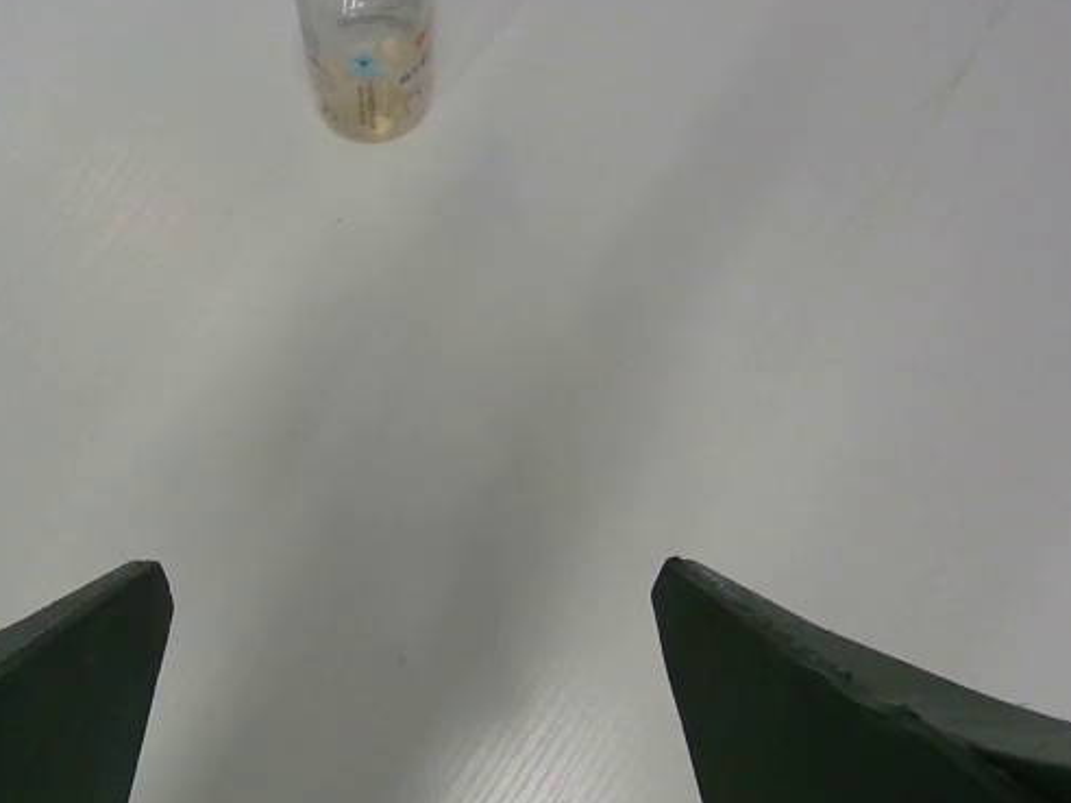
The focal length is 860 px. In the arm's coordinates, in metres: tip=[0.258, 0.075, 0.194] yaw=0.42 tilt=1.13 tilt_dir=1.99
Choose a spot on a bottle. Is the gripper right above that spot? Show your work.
Bottle: pixel (366, 3)
Spot straight below the gripper: (411, 640)
Gap right in the image ≈ -0.015 m
Gap up in the image ≈ 0.212 m
Image right, in the arm's axes = (cos(yaw), sin(yaw)) = (cos(0.42), sin(0.42)) = (0.913, 0.408)
Image up, in the arm's axes = (-sin(yaw), cos(yaw)) = (-0.408, 0.913)
Move = gap right · image right + gap up · image up = -0.015 · (0.913, 0.408) + 0.212 · (-0.408, 0.913) = (-0.100, 0.187) m
New position = tip + move = (0.258, 0.075) + (-0.100, 0.187) = (0.158, 0.262) m
Length of the move = √((-0.100)² + 0.187²) = 0.212 m
Lined up (within 0.02 m)? 0.212 ≥ 0.02, so no
